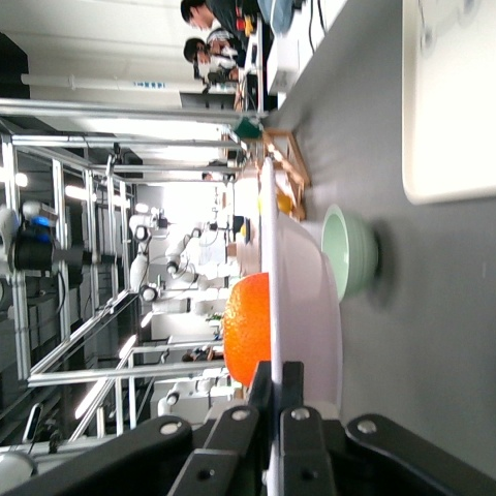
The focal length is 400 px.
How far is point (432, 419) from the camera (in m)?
0.425
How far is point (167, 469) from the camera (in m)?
0.106
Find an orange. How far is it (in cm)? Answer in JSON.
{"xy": [246, 320], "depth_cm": 21.0}
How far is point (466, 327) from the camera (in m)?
0.366
